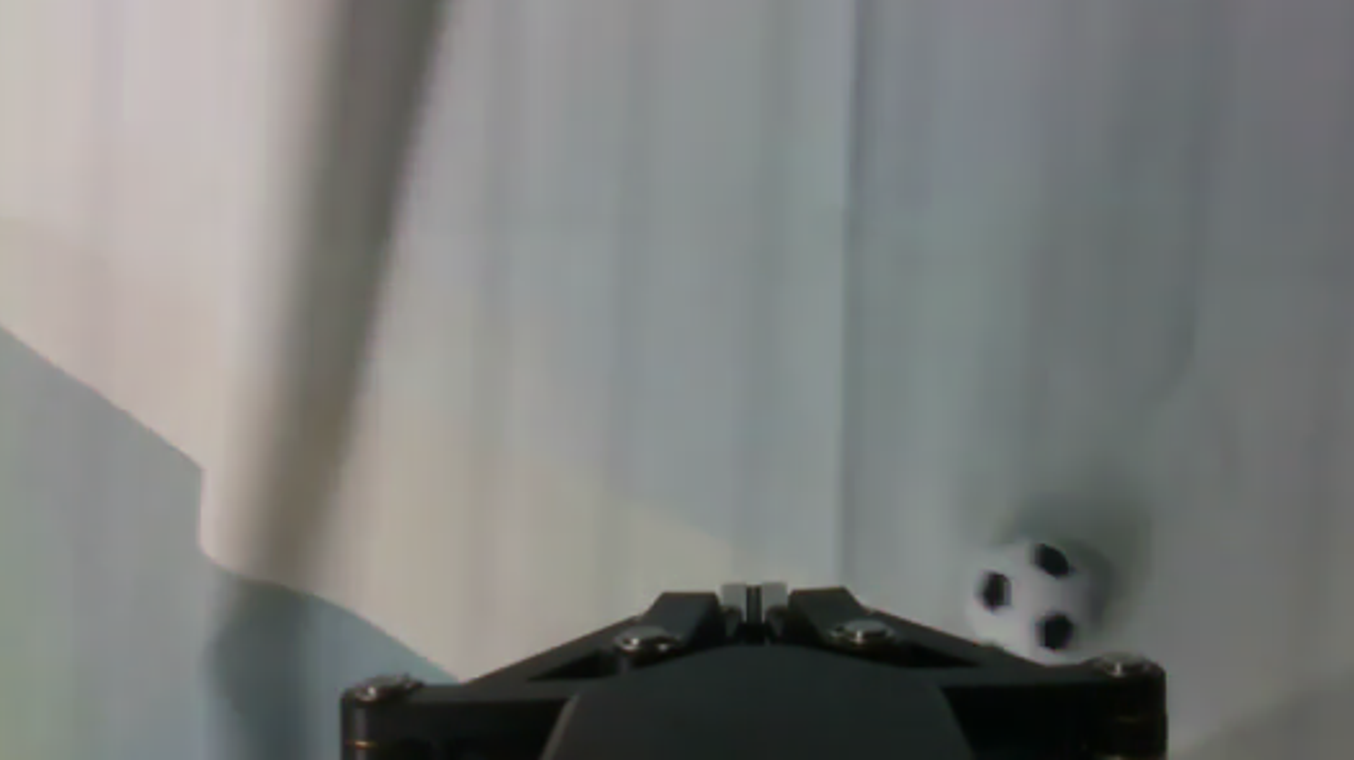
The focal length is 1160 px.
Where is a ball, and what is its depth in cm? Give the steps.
Location: (1033, 596)
Endpoints: (970, 580), (1099, 612)
Size in pixels = √((1099 - 970)² + (612 - 580)²) = 133 px
True size ≈ 3.4 cm
Distance = focal length × true size / size in pixels = 1160 × 3.4 / 133 = 29.7 cm
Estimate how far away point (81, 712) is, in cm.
35.3
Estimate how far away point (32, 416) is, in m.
0.348
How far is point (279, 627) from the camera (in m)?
0.346
